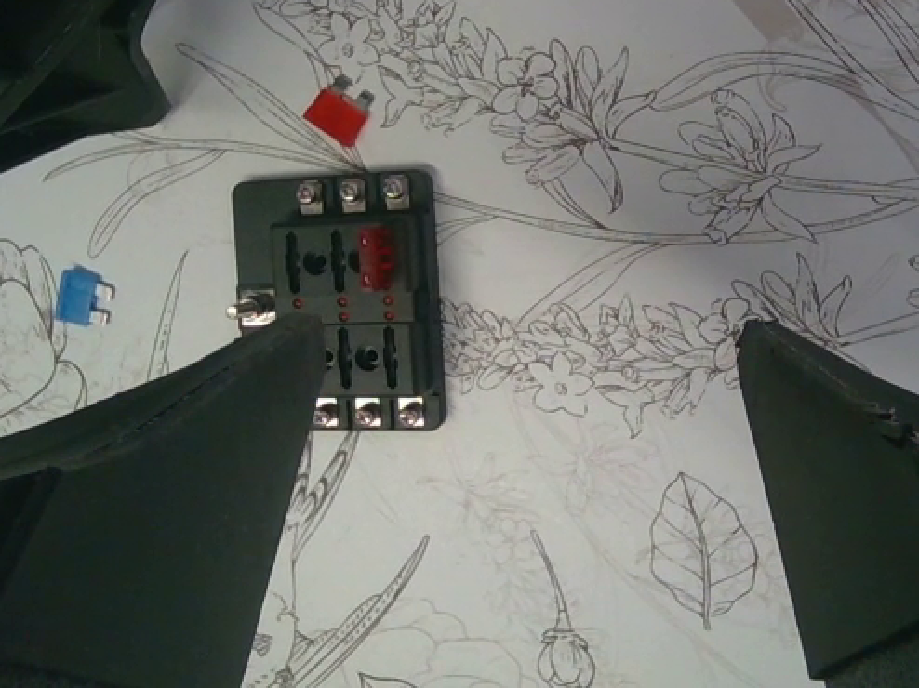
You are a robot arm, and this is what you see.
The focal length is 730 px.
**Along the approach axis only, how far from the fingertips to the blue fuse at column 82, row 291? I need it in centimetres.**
Approx. 7.5 centimetres.

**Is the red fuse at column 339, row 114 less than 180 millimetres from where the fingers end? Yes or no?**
yes

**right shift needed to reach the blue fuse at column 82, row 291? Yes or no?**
no

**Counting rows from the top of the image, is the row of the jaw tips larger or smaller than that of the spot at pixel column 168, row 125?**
Larger.

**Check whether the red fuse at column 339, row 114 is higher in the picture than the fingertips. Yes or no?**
Yes.

